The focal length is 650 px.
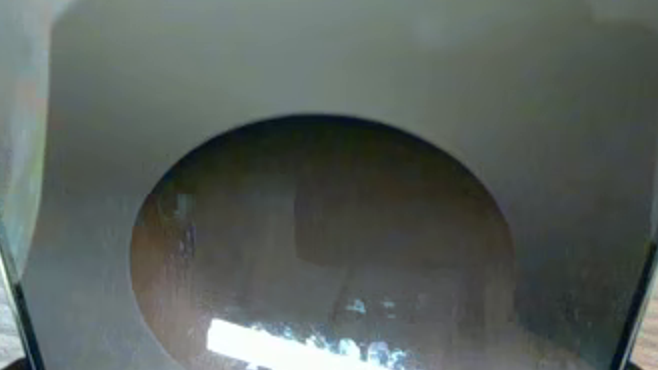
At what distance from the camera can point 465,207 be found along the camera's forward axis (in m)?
0.08

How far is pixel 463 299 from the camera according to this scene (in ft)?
0.28

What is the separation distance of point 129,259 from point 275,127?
26 millimetres

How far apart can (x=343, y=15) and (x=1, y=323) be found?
0.255 feet

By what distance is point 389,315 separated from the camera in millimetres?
86

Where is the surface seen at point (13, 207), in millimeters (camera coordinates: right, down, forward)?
(-39, 3, 79)

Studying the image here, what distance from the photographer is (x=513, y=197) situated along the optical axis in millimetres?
80

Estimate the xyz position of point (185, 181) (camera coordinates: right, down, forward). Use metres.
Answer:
(-0.017, 0.000, 0.078)

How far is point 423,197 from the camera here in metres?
0.08

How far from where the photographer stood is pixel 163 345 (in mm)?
88

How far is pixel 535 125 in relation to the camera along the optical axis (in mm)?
76

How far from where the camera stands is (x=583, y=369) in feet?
0.30

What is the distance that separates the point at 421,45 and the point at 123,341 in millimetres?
55

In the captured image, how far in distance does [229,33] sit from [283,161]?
0.02m

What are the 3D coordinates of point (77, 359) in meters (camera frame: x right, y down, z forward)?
(-0.034, 0.024, 0.089)

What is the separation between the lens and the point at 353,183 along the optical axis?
0.258 ft

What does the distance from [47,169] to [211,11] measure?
0.03m
